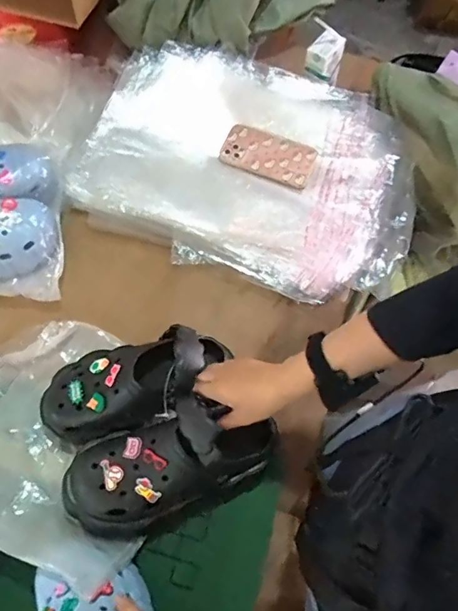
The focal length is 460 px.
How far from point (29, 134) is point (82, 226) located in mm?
209

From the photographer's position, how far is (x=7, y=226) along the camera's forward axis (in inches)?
27.32

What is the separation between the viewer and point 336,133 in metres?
0.774

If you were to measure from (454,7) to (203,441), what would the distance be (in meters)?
1.792

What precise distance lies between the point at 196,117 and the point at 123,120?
0.413 ft

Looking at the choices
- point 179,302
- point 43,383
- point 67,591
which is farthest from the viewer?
point 179,302

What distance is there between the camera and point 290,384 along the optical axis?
0.521 metres

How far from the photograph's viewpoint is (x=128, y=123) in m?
0.787

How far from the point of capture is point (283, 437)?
635 mm

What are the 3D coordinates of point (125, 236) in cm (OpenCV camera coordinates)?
(-17.4, -11.5, 77.2)

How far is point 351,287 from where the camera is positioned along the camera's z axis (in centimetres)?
72.0

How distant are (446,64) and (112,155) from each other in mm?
784

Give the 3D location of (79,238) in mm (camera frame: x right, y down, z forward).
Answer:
(-249, -112, 765)

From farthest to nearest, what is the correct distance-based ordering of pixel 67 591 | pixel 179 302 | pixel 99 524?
pixel 179 302, pixel 99 524, pixel 67 591

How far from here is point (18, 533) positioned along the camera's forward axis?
0.542 metres

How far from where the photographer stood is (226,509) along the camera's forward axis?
0.649 meters

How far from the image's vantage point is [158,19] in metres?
0.834

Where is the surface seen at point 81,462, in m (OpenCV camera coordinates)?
(-0.182, 0.194, 0.567)

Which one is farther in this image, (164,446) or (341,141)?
(341,141)

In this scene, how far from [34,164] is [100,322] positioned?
0.270 meters

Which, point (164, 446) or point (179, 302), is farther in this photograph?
point (179, 302)

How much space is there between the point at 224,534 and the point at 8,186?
0.597m

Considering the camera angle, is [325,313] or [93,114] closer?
[325,313]
